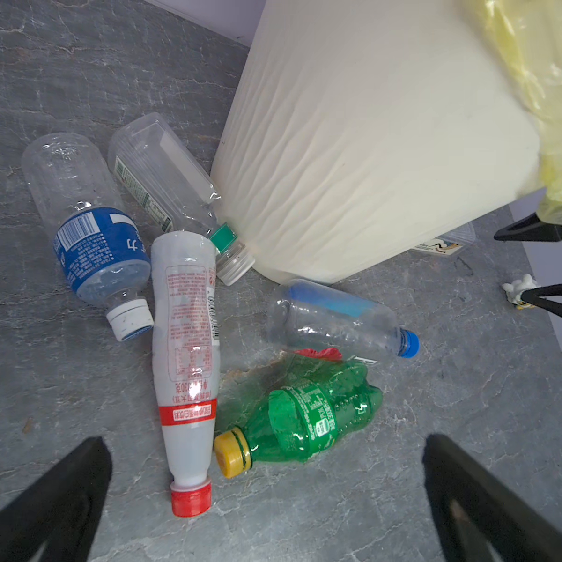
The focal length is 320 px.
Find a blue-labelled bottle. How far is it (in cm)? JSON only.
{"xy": [99, 248], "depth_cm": 23.3}
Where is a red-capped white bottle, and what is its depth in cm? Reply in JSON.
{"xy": [183, 252], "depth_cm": 26.1}
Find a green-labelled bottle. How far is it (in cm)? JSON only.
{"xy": [327, 404], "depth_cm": 27.3}
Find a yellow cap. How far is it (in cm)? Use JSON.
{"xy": [230, 443], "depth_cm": 24.7}
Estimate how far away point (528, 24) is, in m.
0.117
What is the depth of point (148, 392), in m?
0.274
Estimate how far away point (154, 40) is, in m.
0.411
